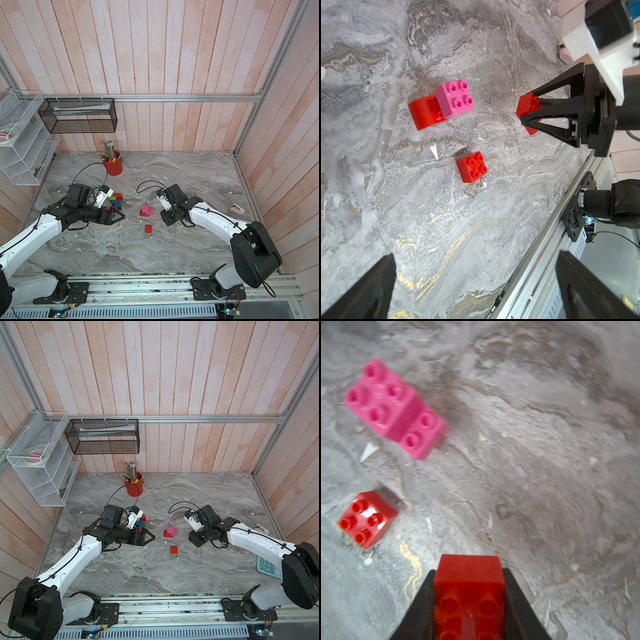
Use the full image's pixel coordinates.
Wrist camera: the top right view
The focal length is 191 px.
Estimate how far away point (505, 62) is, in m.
0.35
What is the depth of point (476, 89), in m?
0.30
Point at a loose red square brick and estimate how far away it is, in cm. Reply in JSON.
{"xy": [472, 166], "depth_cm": 25.4}
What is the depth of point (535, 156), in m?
0.38
